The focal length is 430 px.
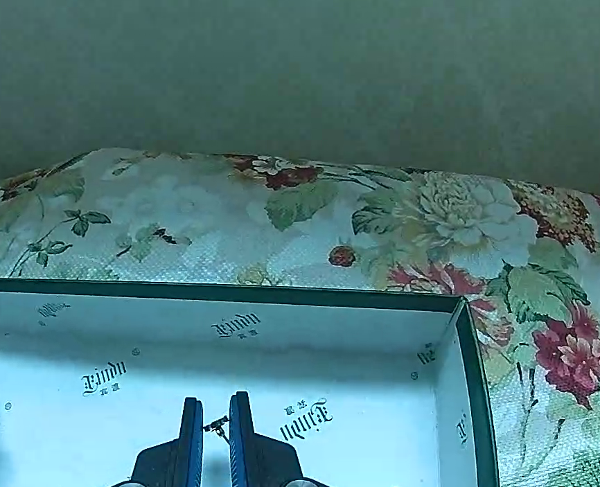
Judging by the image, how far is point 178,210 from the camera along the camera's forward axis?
21.6 cm

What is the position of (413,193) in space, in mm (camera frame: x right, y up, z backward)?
(70, 32, -256)

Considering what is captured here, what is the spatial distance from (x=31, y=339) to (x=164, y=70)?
0.211 metres

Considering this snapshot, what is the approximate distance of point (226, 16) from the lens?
0.258 metres

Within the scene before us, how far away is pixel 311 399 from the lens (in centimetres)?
14.4

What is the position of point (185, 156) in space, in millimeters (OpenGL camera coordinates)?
(-70, 56, -257)

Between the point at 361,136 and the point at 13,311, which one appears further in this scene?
the point at 361,136

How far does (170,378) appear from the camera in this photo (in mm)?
146

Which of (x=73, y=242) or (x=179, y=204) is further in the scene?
(x=179, y=204)

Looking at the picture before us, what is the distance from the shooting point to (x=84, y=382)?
0.142 metres

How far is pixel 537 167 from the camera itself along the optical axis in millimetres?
355

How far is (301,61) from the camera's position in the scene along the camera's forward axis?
0.289 m

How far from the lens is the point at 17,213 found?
216mm

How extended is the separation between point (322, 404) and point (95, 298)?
0.296ft

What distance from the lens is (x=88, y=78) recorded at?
0.878 ft

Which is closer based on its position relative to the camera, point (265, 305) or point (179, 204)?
point (265, 305)

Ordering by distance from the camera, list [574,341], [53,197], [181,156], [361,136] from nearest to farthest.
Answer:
[574,341] → [53,197] → [181,156] → [361,136]

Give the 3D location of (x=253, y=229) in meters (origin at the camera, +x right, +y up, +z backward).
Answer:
(-0.023, 0.007, -0.212)

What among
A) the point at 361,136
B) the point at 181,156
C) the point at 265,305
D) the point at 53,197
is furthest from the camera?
the point at 361,136

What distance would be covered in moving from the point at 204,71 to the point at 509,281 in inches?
9.46

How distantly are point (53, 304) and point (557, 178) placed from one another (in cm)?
41.8

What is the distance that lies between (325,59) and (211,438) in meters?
0.260
